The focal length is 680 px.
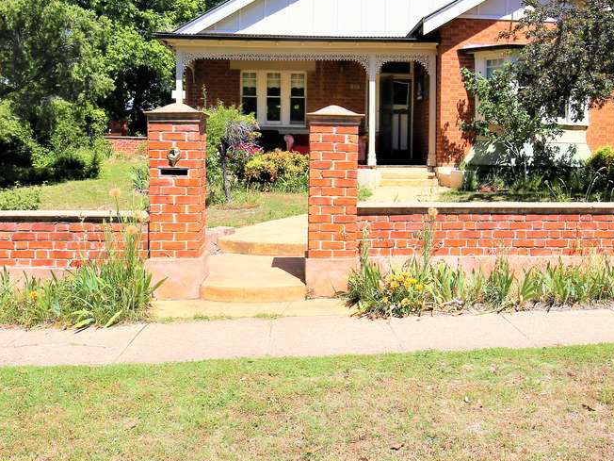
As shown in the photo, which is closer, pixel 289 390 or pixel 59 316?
pixel 289 390

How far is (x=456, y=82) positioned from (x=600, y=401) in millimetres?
12676

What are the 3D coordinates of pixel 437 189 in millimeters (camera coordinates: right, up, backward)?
(2878, 926, -14751)

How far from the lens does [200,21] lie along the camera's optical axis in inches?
696

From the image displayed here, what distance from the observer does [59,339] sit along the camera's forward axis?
618 centimetres

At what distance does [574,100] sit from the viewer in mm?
10972

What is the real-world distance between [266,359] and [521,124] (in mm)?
9305

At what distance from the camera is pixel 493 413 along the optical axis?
13.8ft

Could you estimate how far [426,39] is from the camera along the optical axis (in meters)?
16.4

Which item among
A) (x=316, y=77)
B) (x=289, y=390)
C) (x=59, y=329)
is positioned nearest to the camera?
(x=289, y=390)

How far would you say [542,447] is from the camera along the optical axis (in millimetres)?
3756

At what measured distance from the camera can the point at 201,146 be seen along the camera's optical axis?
277 inches

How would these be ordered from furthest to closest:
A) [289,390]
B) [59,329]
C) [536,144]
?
[536,144] → [59,329] → [289,390]

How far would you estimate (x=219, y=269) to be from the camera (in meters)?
7.97

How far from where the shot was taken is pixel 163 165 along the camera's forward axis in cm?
695

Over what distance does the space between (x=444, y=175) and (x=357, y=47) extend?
4.20m

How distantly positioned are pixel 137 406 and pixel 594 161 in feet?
43.5

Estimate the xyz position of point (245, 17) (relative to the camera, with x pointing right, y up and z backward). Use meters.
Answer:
(-1.61, 5.67, -17.91)

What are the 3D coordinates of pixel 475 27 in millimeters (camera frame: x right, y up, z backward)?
(4046, 4869, -15791)

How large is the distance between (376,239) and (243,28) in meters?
12.3

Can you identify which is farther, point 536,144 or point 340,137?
point 536,144

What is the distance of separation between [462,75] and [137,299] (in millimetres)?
11194

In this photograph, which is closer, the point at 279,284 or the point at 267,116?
the point at 279,284
